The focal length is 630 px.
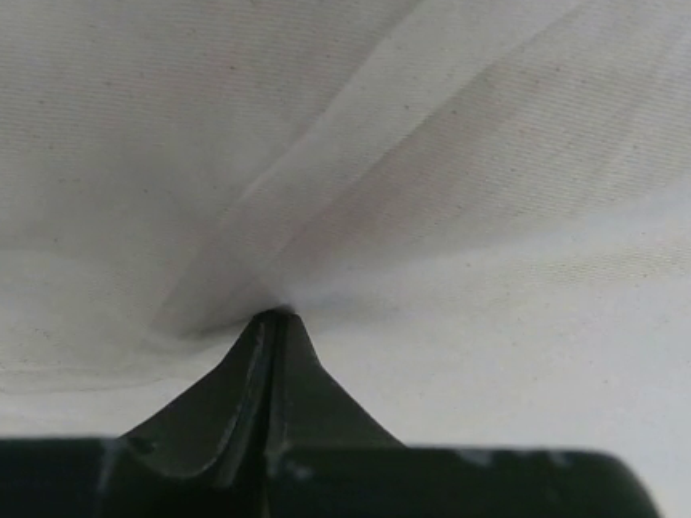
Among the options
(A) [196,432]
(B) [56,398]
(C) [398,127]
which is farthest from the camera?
(B) [56,398]

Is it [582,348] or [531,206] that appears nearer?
[531,206]

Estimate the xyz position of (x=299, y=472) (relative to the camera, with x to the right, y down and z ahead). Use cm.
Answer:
(-0.2, 1.1, 3.2)

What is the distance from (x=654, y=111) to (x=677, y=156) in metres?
0.013

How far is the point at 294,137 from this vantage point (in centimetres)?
10.5

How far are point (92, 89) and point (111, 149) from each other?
12 mm

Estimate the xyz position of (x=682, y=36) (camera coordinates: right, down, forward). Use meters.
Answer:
(0.052, -0.034, 0.100)

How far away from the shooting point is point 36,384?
15.0 cm

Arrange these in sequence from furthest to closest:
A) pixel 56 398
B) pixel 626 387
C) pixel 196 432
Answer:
pixel 626 387, pixel 56 398, pixel 196 432

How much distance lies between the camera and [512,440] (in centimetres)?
20.6

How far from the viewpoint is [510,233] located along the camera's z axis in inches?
5.14

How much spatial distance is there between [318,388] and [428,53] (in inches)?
2.12

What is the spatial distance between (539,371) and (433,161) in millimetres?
86

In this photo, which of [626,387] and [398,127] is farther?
[626,387]

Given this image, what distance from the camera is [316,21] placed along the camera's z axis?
90 millimetres

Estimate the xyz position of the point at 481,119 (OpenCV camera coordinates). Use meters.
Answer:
(0.023, -0.024, 0.108)

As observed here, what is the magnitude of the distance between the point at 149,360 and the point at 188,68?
8.0cm

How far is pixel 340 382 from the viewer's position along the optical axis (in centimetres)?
16.8

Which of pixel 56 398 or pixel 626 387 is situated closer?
pixel 56 398

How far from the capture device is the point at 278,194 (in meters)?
0.115

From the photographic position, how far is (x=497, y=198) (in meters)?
0.122

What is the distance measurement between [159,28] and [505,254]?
0.083 metres

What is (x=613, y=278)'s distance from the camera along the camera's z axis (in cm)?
14.6
